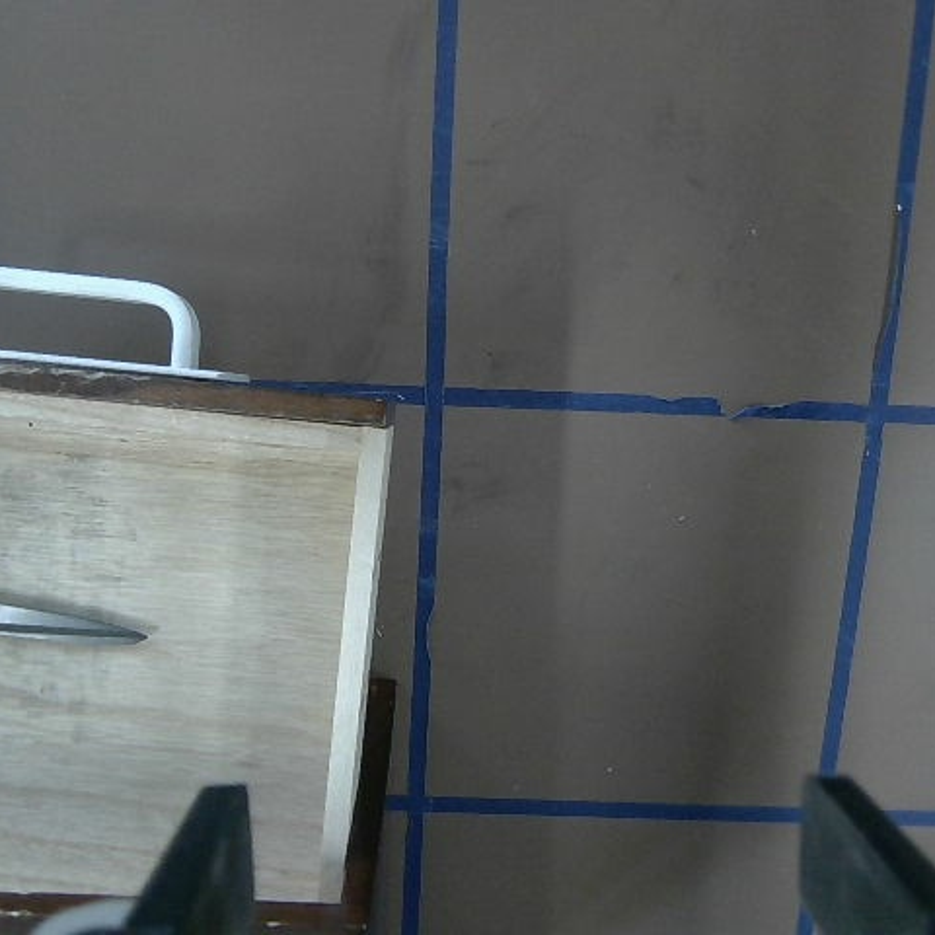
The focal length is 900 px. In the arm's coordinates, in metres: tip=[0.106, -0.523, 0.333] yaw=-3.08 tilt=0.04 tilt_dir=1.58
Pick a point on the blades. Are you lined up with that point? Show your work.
Blades: pixel (20, 620)
Going straight down, the gripper lands at: (477, 492)
Gap right in the image ≈ -0.191 m
Gap up in the image ≈ -0.029 m
Image right, in the arm's axes = (cos(yaw), sin(yaw)) = (cos(-3.08), sin(-3.08)) = (-0.998, -0.062)
Image up, in the arm's axes = (-sin(yaw), cos(yaw)) = (0.062, -0.998)
Move = gap right × image right + gap up × image up = -0.191 × (-0.998, -0.062) + (-0.029) × (0.062, -0.998) = (0.189, 0.041) m
New position = tip + move = (0.106, -0.523) + (0.189, 0.041) = (0.295, -0.482) m
Distance to move = √(0.189² + 0.041²) = 0.193 m
Lined up (within 0.02 m)? 0.193 ≥ 0.02, so no
